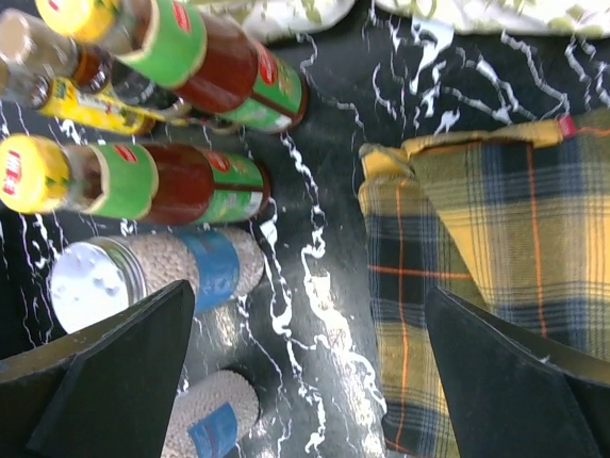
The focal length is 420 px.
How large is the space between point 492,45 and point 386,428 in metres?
0.268

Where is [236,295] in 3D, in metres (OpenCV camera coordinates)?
(-0.054, 0.053, 0.328)

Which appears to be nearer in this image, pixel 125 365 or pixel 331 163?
pixel 125 365

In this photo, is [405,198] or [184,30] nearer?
[184,30]

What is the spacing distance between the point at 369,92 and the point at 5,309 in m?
0.451

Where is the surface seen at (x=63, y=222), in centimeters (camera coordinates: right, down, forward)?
(-25.3, -0.7, 43.7)

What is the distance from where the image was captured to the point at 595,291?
0.223m

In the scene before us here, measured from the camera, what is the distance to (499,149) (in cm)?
23.5

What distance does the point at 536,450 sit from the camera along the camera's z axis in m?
0.076

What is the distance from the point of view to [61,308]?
0.747ft

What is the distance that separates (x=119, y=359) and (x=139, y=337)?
0.45 inches

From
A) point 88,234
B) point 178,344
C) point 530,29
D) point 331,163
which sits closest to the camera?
point 178,344

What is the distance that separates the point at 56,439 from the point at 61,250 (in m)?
0.428

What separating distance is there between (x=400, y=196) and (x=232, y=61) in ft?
0.441

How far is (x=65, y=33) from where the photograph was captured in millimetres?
164

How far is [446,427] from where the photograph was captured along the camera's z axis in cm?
27.2

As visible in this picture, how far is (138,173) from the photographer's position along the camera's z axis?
0.216 m

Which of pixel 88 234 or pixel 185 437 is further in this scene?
pixel 88 234

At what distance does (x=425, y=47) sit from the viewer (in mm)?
290

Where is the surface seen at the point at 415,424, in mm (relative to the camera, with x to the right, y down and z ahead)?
(76, 135, 280)

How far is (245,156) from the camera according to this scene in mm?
350

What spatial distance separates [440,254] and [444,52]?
138mm

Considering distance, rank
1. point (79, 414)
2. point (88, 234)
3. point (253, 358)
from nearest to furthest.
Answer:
point (79, 414) < point (253, 358) < point (88, 234)
